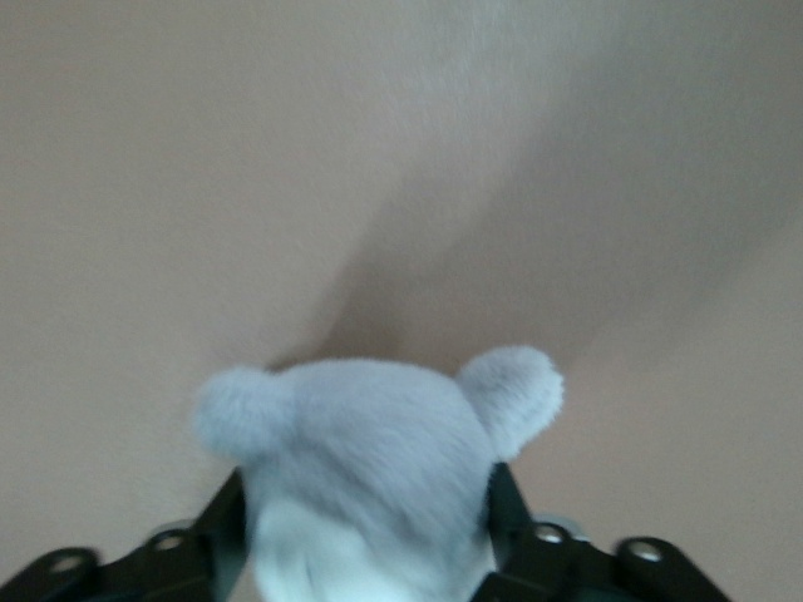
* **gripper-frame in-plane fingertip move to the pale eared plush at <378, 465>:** Right: 0.4cm / up: 2.0cm
